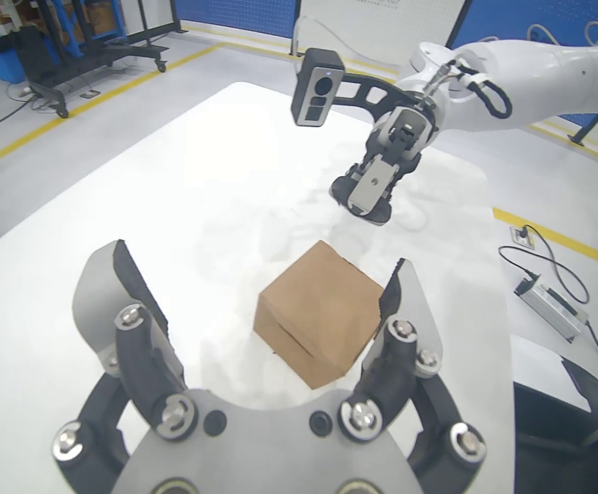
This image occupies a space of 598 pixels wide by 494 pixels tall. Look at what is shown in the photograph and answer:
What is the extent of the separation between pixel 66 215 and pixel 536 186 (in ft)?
8.44

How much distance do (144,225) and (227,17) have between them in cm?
350.0

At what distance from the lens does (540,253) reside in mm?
1355

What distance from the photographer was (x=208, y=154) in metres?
0.40

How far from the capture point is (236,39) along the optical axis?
9.020ft

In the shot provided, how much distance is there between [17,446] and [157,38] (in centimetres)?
383.1

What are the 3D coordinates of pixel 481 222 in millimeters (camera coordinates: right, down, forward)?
(303, -40, 432)

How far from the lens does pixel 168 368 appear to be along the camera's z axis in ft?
0.23

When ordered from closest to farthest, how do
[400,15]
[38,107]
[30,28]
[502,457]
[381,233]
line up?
[502,457] → [381,233] → [30,28] → [38,107] → [400,15]

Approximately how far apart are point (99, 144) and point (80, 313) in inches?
69.50

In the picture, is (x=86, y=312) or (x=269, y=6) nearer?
(x=86, y=312)

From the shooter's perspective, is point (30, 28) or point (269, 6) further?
point (269, 6)

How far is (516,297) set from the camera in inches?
45.11

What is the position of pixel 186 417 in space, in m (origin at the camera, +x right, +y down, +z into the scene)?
(-0.026, 0.040, 0.054)

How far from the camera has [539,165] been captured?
2.06 metres

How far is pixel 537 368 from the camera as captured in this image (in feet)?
1.80

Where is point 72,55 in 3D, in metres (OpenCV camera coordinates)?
(-1.744, -1.498, 1.607)

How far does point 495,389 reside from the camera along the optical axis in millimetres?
264

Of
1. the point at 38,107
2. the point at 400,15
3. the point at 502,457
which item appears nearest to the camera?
the point at 502,457

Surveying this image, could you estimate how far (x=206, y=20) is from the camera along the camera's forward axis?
2.69 m

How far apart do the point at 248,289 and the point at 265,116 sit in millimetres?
394

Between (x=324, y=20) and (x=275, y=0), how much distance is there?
53.8cm
